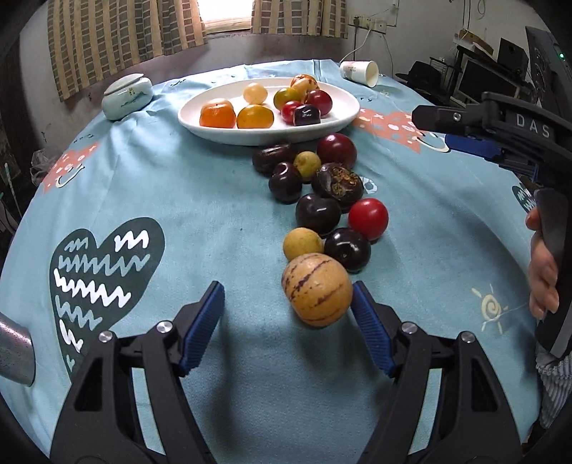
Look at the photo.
Which way the paper cup at <364, 73> moves to reach the white plate at <253, 137>, left or right in the image: left.
To reach the red fruit at <368, 216>, the white plate at <253, 137> would have to move horizontally in the image, toward the right.
The vertical direction in the picture that takes the striped yellow melon-like fruit at <316, 284> to the white plate at <253, 137> is up.
Relative to the striped yellow melon-like fruit at <316, 284>, the white plate at <253, 137> in camera depth is farther.
